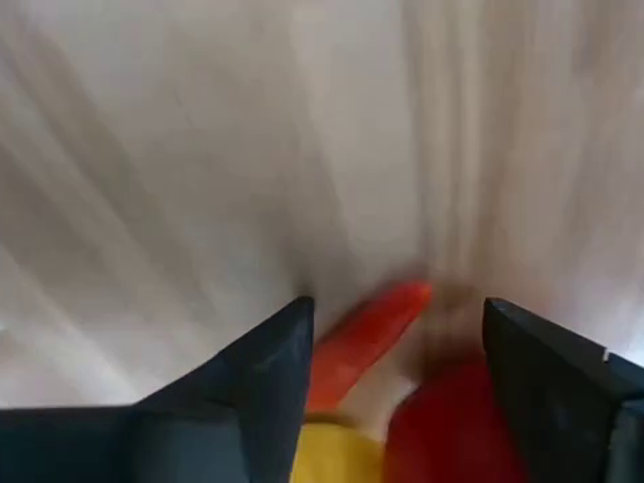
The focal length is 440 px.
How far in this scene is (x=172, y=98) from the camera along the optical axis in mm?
74

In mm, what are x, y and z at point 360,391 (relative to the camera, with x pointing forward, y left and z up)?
(139, -13, -48)

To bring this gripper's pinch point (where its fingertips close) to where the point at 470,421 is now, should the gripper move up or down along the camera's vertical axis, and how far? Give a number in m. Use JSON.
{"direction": "down", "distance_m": 0.020}

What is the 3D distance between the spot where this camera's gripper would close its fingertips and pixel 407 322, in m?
0.002

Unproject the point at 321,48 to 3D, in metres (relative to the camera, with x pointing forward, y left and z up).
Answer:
(0.069, 0.000, 0.030)

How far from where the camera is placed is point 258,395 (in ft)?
0.210

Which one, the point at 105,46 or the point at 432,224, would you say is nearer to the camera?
the point at 105,46

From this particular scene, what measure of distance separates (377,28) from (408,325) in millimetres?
69

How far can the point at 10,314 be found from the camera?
11.1 centimetres

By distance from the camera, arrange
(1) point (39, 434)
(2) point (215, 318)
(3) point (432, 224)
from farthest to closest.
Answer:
(2) point (215, 318), (3) point (432, 224), (1) point (39, 434)

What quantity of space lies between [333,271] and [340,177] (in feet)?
0.086

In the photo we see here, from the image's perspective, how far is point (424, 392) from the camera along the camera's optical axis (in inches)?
4.18

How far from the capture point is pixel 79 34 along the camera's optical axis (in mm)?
68

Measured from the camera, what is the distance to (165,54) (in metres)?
0.070

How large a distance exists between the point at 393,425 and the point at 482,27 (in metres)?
0.090

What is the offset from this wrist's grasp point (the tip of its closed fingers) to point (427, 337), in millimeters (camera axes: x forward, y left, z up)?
(13, -8, -8)

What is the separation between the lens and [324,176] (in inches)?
3.33

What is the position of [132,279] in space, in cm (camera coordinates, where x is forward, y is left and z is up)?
(10.3, 4.3, -0.9)

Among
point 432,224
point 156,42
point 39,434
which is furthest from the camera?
point 432,224

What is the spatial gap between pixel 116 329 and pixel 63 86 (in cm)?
6.4

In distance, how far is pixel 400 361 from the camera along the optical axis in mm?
128

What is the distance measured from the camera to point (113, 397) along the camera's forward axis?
13.8 cm

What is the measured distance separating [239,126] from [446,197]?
1.68 inches

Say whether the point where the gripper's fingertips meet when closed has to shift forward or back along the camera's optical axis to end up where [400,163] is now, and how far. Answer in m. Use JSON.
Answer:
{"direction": "back", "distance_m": 0.025}

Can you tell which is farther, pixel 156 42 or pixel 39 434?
pixel 156 42

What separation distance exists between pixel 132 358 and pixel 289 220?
0.067 m

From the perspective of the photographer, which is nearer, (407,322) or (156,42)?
(156,42)
